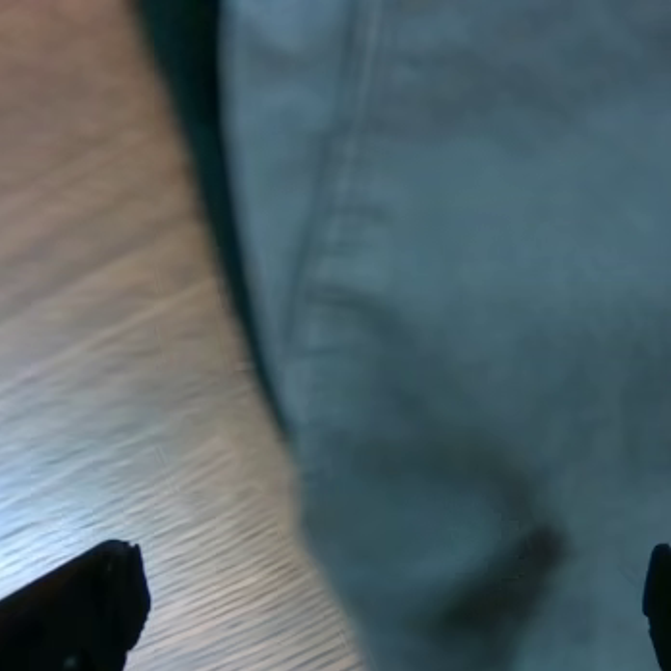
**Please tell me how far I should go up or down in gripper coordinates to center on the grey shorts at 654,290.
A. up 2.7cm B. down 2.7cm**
A

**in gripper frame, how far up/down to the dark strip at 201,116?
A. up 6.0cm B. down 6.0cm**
A

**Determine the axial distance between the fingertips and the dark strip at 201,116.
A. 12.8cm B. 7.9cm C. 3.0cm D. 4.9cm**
B

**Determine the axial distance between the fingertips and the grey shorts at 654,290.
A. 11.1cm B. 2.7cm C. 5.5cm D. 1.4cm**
C

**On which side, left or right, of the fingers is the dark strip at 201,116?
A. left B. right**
A

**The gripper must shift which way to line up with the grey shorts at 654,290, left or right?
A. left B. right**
B

